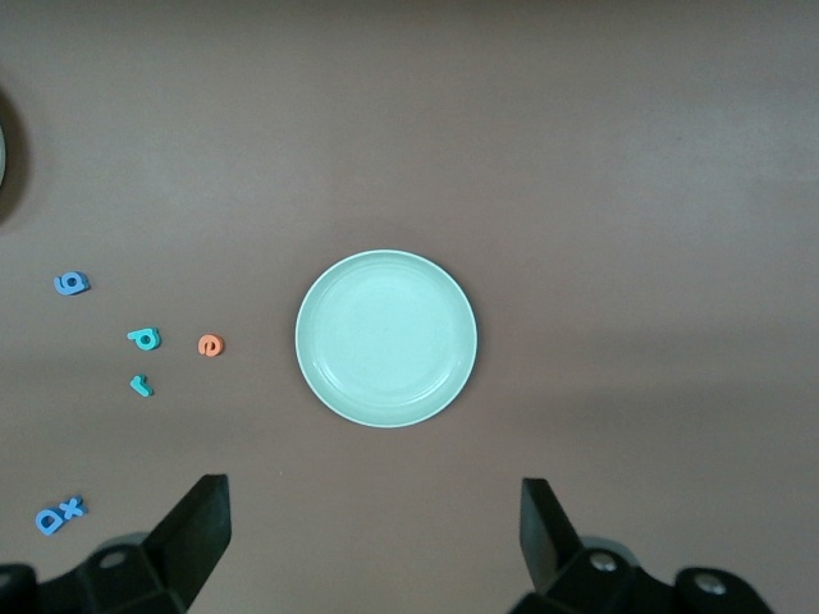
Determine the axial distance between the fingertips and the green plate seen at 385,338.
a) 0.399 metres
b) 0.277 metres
a) 0.399 metres
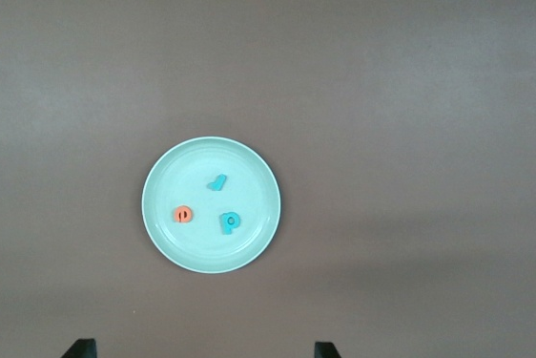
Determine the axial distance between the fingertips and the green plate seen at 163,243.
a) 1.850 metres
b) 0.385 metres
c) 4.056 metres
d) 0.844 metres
b) 0.385 metres
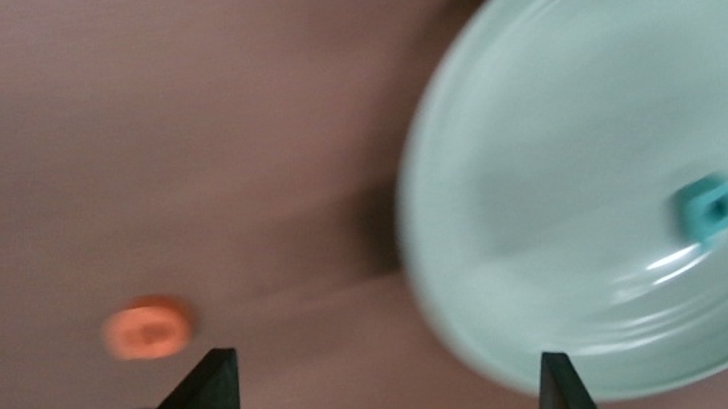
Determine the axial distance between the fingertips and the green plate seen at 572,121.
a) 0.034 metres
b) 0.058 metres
a) 0.034 metres
